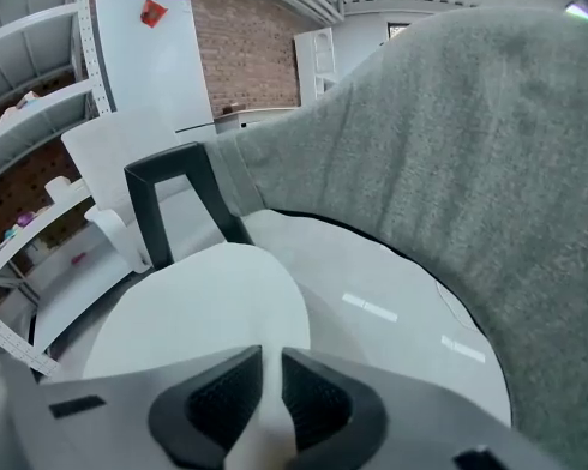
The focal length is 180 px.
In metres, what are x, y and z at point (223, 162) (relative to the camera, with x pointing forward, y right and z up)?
(0.215, -0.086, 0.094)

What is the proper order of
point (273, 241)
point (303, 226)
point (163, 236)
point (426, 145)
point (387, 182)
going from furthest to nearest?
point (303, 226) > point (273, 241) > point (163, 236) > point (387, 182) > point (426, 145)

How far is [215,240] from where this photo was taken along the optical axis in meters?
0.50

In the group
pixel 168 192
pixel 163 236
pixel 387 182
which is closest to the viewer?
pixel 387 182

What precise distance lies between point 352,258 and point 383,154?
791mm

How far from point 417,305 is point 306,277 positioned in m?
0.49

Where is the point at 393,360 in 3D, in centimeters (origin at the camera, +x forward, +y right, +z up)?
(44.4, 31.6, -37.1)

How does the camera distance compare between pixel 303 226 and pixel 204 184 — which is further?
pixel 303 226

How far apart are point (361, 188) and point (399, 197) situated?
38 mm

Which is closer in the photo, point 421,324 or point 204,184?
point 204,184

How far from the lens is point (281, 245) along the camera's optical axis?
98.4 centimetres

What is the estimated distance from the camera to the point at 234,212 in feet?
0.83

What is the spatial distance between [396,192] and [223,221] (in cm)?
22.5

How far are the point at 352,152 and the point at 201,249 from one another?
43.4cm

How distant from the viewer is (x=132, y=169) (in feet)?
0.58

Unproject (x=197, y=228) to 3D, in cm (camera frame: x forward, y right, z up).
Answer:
(49.0, -28.2, 2.5)

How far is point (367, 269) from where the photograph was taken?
2.742ft

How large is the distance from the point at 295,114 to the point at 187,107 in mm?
986

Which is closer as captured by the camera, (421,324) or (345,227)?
(345,227)

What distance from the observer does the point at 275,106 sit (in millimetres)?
2050

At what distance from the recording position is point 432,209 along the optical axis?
0.451 feet

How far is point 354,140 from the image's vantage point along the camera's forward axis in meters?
0.17

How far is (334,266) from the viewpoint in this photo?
0.86 m
